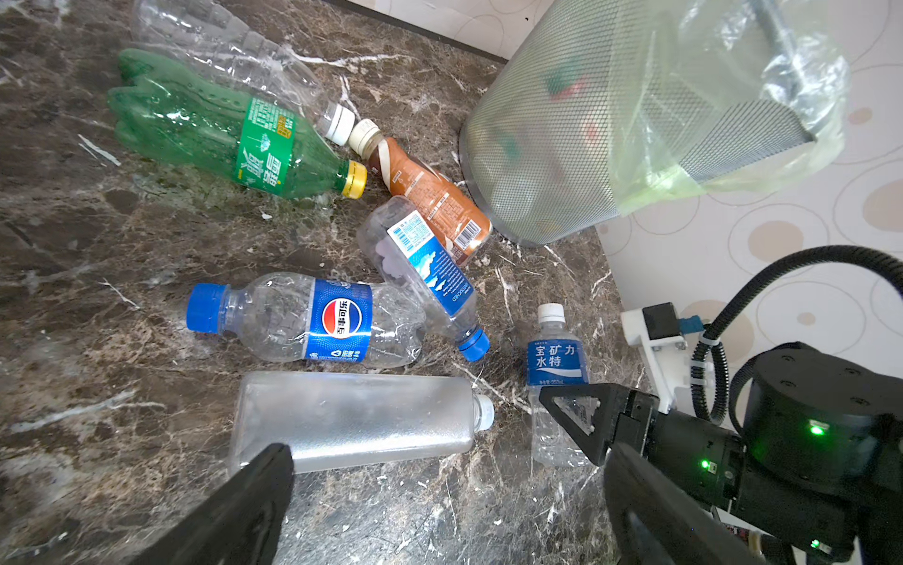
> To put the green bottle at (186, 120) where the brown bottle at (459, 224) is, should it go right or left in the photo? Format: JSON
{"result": "right"}
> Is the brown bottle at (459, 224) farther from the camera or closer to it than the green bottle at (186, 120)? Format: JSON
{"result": "farther"}
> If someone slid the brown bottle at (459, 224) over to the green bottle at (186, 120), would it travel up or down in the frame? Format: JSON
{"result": "up"}
